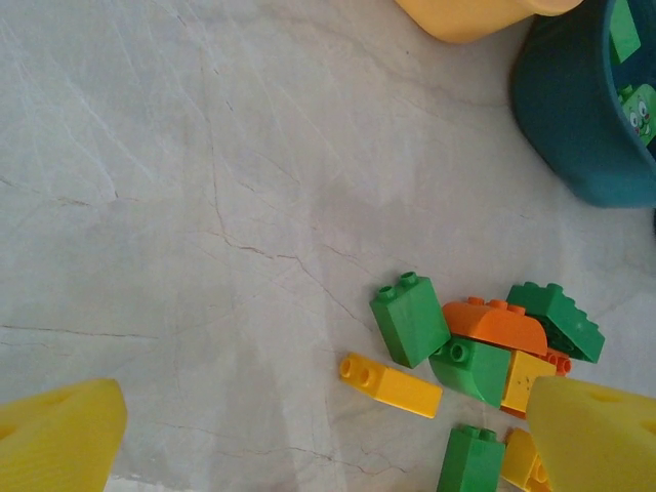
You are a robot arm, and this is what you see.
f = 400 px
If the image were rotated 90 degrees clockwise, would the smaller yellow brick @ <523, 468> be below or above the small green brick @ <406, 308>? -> Below
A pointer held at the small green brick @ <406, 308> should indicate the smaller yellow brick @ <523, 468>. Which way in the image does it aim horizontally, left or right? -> Right
